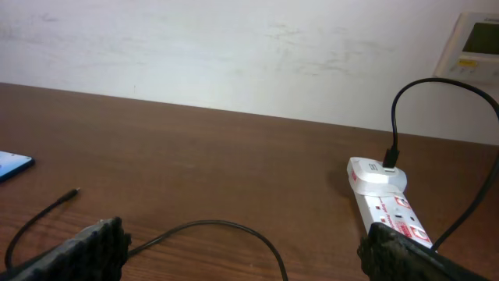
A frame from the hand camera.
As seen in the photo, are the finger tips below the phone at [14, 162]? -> Yes.
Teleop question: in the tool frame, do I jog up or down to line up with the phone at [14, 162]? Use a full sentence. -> In the tool frame, the vertical direction toward the phone at [14, 162] is down.
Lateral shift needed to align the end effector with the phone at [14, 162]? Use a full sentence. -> The left/right displacement of the phone at [14, 162] relative to the tool tip is 35.2cm left.
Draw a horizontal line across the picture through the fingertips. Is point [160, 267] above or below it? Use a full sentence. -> Point [160, 267] appears below the fingertips in the picture.
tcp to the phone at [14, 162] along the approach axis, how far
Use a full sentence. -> The approach-axis offset between the TCP and the phone at [14, 162] is 25.4cm.
